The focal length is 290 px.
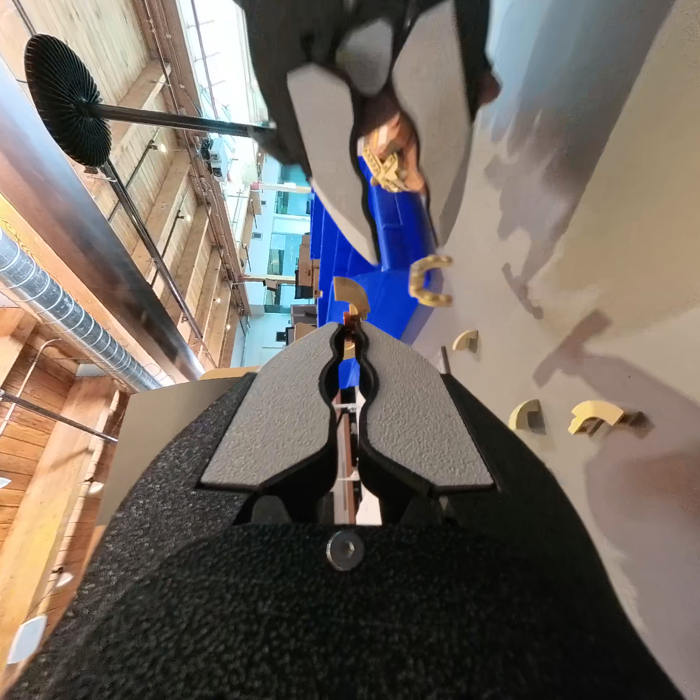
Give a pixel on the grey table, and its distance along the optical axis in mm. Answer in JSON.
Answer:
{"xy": [606, 265], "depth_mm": 126}

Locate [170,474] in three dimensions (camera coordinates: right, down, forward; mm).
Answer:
(-39, 27, 64)

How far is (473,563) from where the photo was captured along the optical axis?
0.048m

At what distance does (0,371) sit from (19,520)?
1484 millimetres

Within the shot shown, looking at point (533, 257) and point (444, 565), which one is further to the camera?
point (533, 257)

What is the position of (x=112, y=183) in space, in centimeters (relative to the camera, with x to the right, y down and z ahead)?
(-257.4, -180.3, 318.8)

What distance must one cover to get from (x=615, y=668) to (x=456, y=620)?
0.066 ft

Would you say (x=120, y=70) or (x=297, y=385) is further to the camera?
(x=120, y=70)

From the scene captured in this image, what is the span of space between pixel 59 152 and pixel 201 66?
460.7 centimetres

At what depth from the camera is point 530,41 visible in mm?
173

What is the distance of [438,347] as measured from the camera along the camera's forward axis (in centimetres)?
28.2

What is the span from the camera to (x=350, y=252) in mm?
503

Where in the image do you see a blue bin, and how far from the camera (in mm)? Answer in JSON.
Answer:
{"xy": [386, 299], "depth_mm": 313}

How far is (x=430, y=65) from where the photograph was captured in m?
0.120

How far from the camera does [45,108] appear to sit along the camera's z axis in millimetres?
1064

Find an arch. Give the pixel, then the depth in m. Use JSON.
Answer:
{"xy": [594, 416], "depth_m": 0.122}

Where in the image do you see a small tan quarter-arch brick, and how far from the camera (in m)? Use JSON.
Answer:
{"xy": [350, 293], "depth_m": 0.131}

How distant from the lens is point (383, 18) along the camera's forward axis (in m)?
0.119

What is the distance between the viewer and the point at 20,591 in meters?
2.360

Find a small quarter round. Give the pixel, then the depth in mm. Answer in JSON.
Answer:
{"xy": [466, 341], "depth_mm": 224}

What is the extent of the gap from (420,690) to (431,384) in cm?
6.5

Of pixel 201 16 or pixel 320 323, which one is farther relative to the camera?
pixel 201 16
